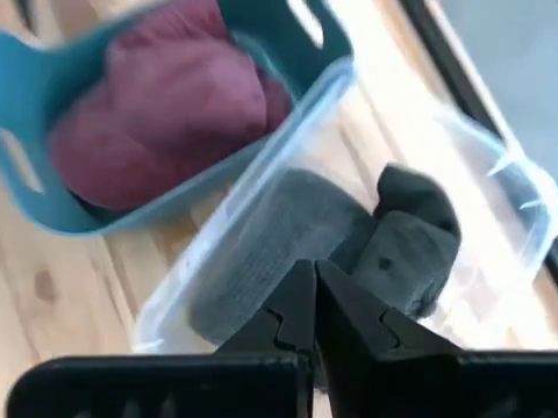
- farther from viewpoint the black fabric caps at column 369, row 244 vs the point at column 187, row 210: the point at column 187, row 210
- the point at column 111, row 143 camera distance: 307 mm
- viewer distance to the point at column 65, row 28: 397 mm
- the point at column 91, row 101 / the black fabric caps at column 369, row 244 distance: 256 mm
- distance camera to the point at column 362, row 41: 405 mm
- the point at column 391, row 55 distance from viewpoint: 405 mm
- the point at column 91, row 101 z distance from camera: 318 mm
